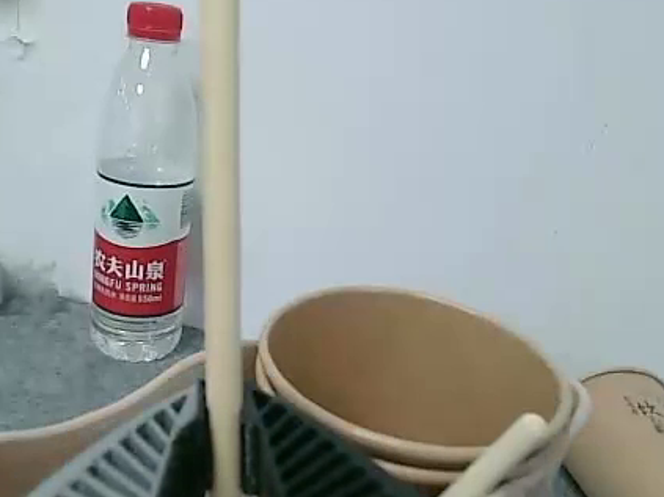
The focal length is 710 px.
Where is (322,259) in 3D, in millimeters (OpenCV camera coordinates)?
(-7, 8, 496)

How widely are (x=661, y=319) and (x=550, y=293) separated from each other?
67 millimetres

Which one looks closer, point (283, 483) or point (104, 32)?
point (283, 483)

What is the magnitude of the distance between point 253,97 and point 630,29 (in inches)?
8.66

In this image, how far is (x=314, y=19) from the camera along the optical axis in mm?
444

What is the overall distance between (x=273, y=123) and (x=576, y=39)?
0.602 ft

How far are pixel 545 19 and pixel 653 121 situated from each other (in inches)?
3.37

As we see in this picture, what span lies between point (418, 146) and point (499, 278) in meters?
0.102

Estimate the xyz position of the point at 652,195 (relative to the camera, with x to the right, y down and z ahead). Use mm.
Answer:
(188, -31, 450)

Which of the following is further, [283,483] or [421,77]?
[421,77]

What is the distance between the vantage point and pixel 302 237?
19.42 inches

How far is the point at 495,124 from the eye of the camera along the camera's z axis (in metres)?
0.449

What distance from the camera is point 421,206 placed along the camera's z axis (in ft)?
1.551

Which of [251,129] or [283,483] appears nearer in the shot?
[283,483]

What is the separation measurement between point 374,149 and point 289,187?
62 mm

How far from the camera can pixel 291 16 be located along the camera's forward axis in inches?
17.50

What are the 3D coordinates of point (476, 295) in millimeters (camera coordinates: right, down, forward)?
(95, 31, 485)

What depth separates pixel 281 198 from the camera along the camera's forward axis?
0.486 metres

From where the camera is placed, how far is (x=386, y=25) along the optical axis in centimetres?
43.9

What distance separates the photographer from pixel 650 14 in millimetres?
416

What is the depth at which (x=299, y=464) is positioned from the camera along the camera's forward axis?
103 millimetres
